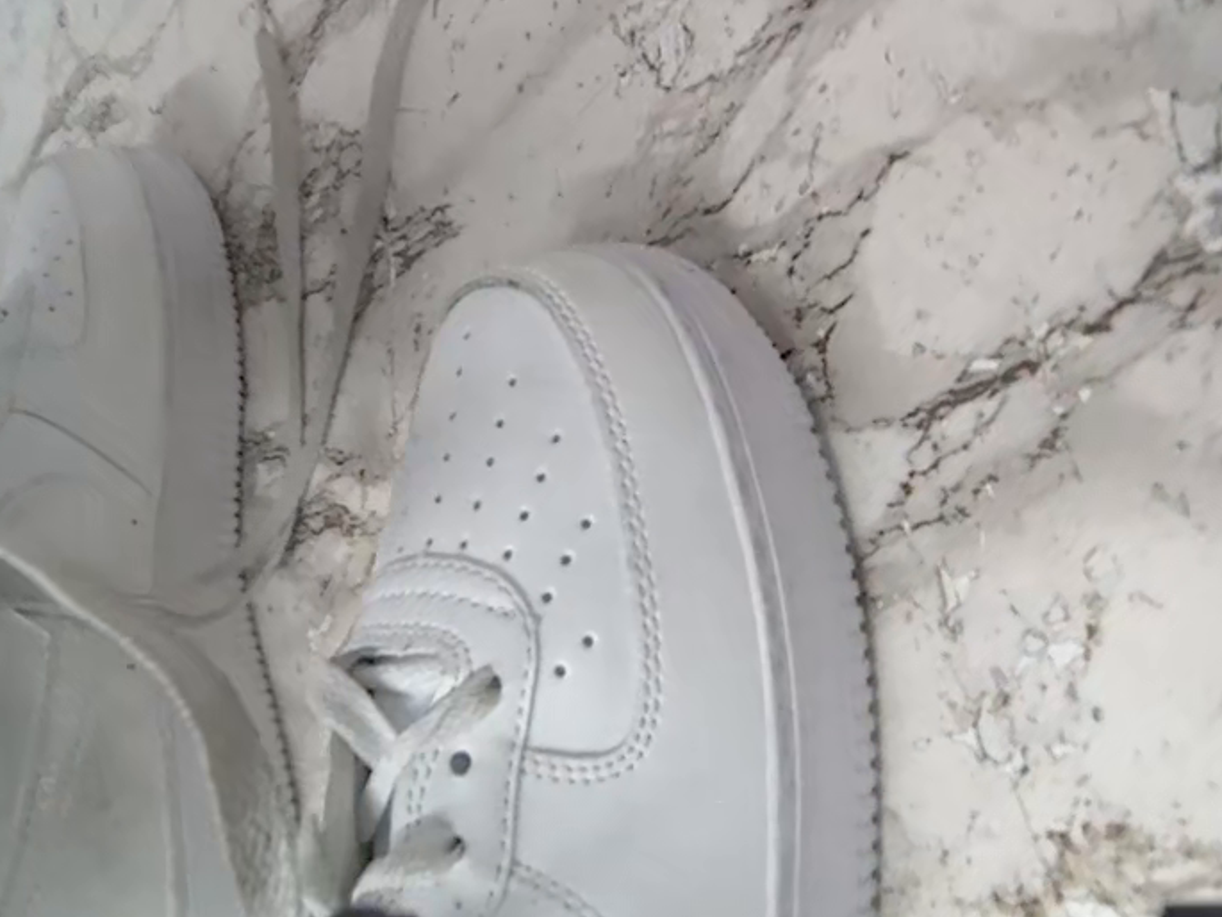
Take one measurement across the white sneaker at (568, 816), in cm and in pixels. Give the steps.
True size: about 9.2 cm
Edge pixels: (368, 816), (875, 816)
Apparent size = 875 - 368 = 507 px
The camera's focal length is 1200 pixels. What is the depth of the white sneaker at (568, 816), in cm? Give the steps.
Depth = focal length * true size / apparent size = 1200 * 9.2 / 507 = 21.8 cm
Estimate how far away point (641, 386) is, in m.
0.230
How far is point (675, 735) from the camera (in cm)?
21.2
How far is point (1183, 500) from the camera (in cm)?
20.3
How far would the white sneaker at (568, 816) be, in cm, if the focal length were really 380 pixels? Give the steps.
Depth = focal length * true size / apparent size = 380 * 9.2 / 507 = 6.9 cm
